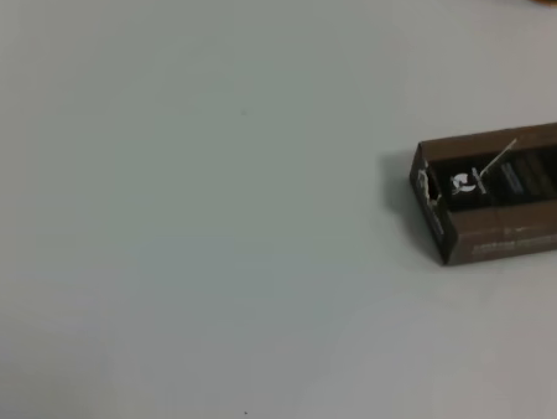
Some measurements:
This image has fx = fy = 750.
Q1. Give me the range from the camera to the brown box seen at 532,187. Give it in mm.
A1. Its depth is about 422 mm.

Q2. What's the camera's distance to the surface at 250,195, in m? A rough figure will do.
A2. I'd estimate 0.45 m.

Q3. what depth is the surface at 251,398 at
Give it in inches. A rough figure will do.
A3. The depth is 15 in.

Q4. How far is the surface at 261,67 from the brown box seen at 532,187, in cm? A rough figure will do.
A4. roughly 20 cm

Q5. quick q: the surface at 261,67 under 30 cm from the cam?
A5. no

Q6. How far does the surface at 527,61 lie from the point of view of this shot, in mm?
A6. The surface at 527,61 sits about 542 mm away.

